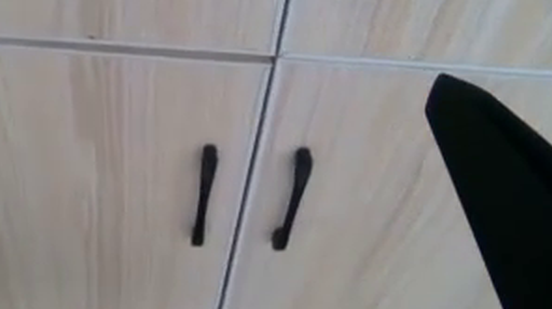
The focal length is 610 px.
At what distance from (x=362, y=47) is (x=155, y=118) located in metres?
0.151

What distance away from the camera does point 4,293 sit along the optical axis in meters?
0.683

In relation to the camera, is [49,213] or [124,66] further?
[49,213]

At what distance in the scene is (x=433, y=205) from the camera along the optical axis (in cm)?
57.3

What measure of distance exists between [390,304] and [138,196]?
1.166 feet

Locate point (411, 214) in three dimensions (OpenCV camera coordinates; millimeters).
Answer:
(116, 54, 581)

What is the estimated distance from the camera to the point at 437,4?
37.9cm

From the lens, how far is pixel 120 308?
71.8 centimetres

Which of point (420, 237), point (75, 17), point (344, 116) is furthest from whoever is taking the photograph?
point (420, 237)

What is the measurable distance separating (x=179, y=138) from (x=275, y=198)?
0.378 ft

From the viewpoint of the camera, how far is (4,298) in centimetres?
69.3

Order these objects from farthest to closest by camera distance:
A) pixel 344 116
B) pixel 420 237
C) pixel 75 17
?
pixel 420 237 > pixel 344 116 > pixel 75 17

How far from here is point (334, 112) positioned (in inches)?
17.67

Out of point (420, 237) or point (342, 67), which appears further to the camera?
point (420, 237)

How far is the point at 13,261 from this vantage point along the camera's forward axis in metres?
0.613

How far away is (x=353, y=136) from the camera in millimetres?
476

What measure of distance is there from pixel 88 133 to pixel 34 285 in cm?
30.7

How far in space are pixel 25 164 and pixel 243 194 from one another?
0.186 meters

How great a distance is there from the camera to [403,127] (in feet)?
1.554

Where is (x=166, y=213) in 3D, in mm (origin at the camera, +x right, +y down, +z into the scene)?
(-99, 54, 544)

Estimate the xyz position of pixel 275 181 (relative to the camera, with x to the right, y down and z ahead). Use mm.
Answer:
(-3, 23, 516)

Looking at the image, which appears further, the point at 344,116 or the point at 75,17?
the point at 344,116

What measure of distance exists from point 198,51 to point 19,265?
0.376 m
